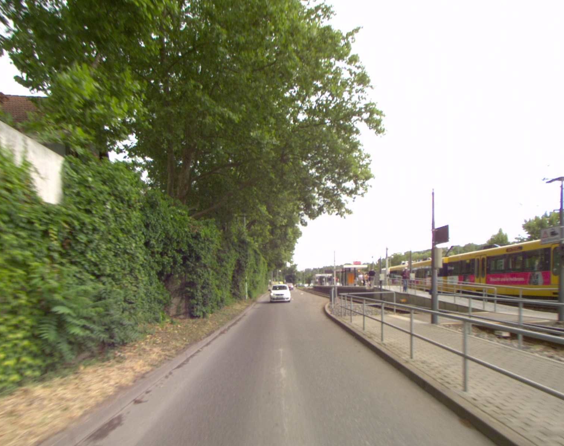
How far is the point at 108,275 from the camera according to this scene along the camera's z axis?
609 centimetres

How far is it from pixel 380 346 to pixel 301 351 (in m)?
1.86

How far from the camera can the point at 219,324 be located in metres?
12.4

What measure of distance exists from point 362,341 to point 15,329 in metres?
7.07

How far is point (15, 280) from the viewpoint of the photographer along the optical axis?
166 inches

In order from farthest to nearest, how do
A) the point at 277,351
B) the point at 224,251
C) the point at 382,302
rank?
the point at 382,302 → the point at 224,251 → the point at 277,351

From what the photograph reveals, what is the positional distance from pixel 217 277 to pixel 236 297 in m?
8.84

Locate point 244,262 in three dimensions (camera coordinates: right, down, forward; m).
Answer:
(-2.69, 2.78, 23.48)

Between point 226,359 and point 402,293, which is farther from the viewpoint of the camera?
point 402,293

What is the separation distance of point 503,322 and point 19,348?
12989mm

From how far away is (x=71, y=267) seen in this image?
17.4 feet

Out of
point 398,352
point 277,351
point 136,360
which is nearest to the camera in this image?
point 136,360

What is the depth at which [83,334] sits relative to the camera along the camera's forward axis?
15.2 feet

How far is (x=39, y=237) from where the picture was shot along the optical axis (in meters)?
4.57

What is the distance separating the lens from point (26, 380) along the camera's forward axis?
4044 mm

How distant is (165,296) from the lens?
1103 centimetres

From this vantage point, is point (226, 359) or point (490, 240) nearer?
point (226, 359)

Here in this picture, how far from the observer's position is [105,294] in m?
5.92

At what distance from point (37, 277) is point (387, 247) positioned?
5234 centimetres

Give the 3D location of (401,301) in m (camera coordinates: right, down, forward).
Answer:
(8.06, 5.32, 22.61)

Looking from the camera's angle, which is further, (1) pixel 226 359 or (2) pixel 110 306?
(1) pixel 226 359

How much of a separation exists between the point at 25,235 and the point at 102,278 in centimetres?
162

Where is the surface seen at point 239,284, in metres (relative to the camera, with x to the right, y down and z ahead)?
(-3.08, 4.44, 23.88)
